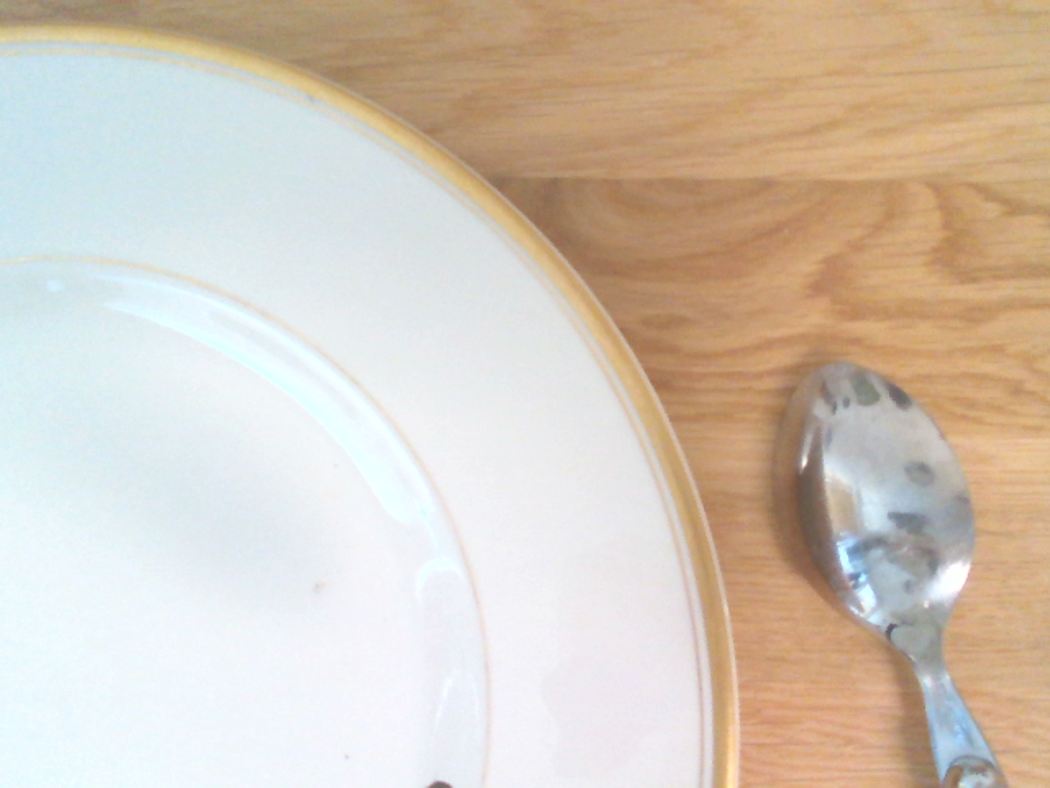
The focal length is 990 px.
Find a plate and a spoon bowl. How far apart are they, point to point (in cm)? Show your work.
Plate: pixel (542, 493), depth ~ 17.8 cm
Spoon bowl: pixel (878, 501), depth ~ 18.3 cm
Difference in the image plane ~ 6.2 cm
Depth difference = 18.3 - 17.8 = 0.5 cm
Total distance = sqrt(difference in the image plane**2 + depth difference**2) = sqrt(6.2**2 + 0.5**2) = 6.2 cm
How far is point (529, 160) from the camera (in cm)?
20.4
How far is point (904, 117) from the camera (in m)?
0.202
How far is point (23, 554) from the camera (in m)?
0.194
